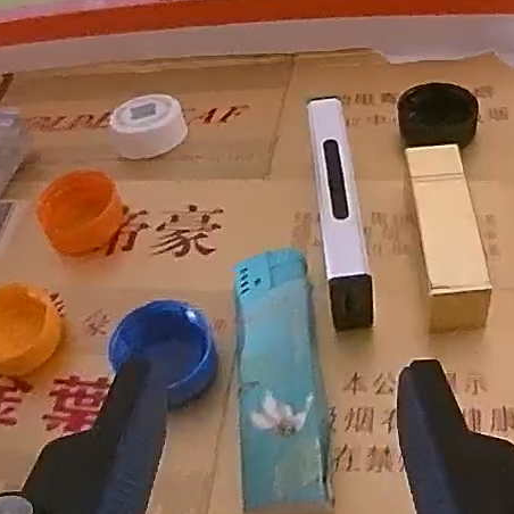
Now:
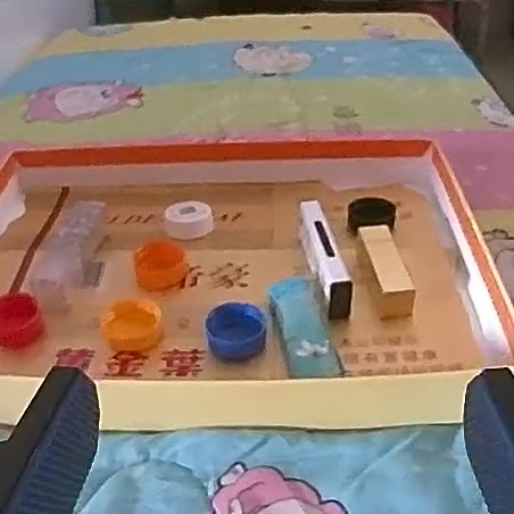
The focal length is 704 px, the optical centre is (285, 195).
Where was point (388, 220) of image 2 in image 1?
[462, 129]
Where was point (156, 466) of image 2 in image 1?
out of view
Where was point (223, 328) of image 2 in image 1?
[147, 345]
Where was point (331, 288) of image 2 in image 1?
[331, 286]
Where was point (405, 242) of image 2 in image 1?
[489, 171]
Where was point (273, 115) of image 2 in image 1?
out of view
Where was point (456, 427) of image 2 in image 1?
out of view
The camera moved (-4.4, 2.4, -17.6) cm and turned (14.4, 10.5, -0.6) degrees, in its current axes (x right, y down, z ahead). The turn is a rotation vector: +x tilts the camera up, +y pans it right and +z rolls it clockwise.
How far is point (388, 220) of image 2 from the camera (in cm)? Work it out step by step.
Match in image 1: (462, 129)
Lens distortion: small
Without the rotation = (462, 129) rotated by (-14.4, -10.5, 0.6) degrees = (329, 308)
Shift in y = 308 - 220 = 88 px
Pixels from centre = 308 - 195 = 113 px
Depth = (focal length * move down - pixels from centre * move ahead) / shift = (704 * 2.4 - 113 * (-17.6)) / 88 = (1689.6 - (-1988.8)) / 88 = 3678.4 / 88 = 41.8 cm
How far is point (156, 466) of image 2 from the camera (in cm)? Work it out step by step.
Match in image 1: out of view, so can't triangulate
Depth by eye ≈ 28.0 cm
